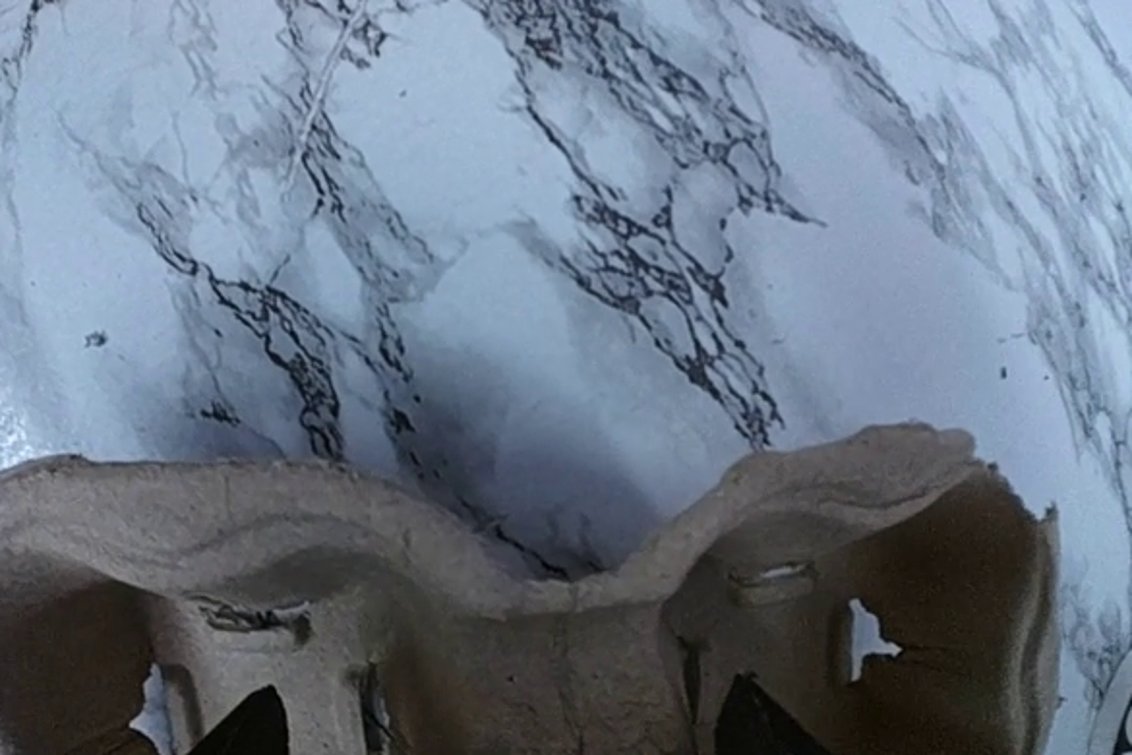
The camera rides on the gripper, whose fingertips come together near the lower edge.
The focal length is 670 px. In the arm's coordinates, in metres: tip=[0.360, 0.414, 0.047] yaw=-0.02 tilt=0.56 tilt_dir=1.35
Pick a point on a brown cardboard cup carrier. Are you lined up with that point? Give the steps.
Brown cardboard cup carrier: pixel (484, 713)
Going straight down, the gripper lands at: (503, 727)
Error right in the picture ≈ -0.004 m
Error up in the picture ≈ 0.007 m
Picture right, in the arm's axes = (cos(yaw), sin(yaw)) = (cos(-0.02), sin(-0.02)) = (1.000, -0.020)
Picture up, in the arm's axes = (-sin(yaw), cos(yaw)) = (0.020, 1.000)
Move = error right × picture right + error up × picture up = -0.004 × (1.000, -0.020) + 0.007 × (0.020, 1.000) = (-0.004, 0.007) m
Goal = tip + move = (0.360, 0.414) + (-0.004, 0.007) = (0.356, 0.421) m
Length of the move = √((-0.004)² + 0.007²) = 0.008 m
Lined up (within 0.02 m)? 0.008 < 0.02, so yes
